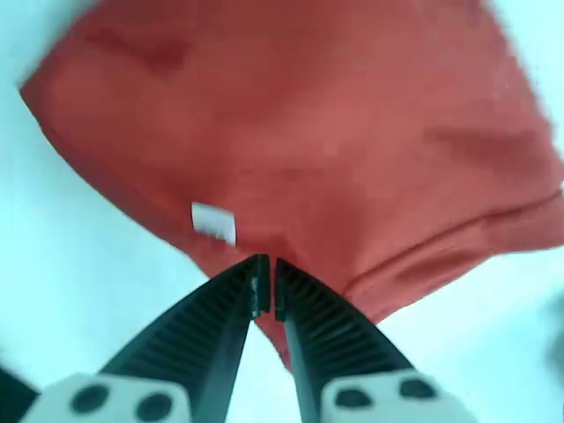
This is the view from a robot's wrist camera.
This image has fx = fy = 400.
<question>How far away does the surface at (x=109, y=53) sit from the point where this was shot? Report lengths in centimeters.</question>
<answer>The camera is 15.5 centimeters from the surface at (x=109, y=53).</answer>
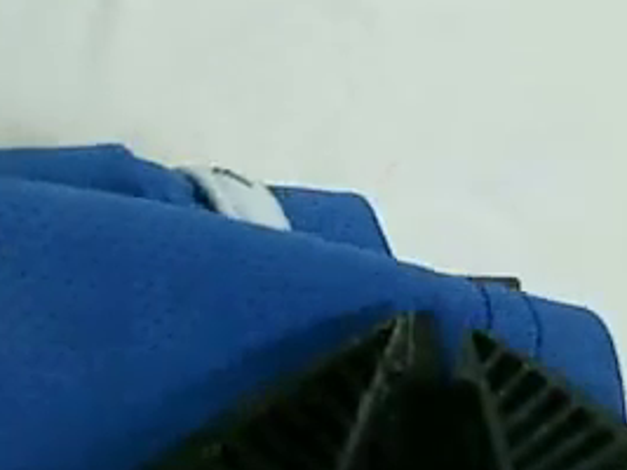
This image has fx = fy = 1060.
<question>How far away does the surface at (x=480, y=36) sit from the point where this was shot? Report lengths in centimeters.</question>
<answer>The camera is 21.5 centimeters from the surface at (x=480, y=36).</answer>
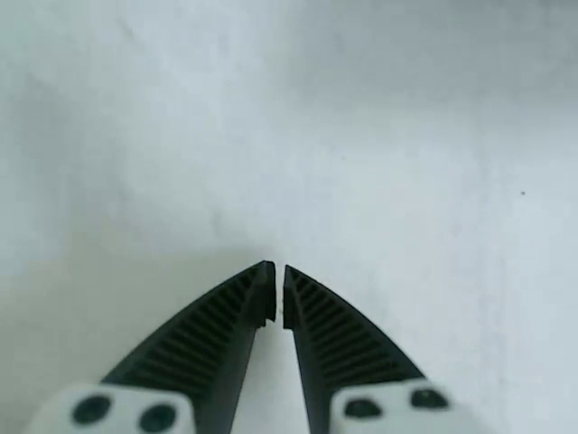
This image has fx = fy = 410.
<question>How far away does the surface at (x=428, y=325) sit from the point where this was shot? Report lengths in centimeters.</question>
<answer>The camera is 13.3 centimeters from the surface at (x=428, y=325).</answer>
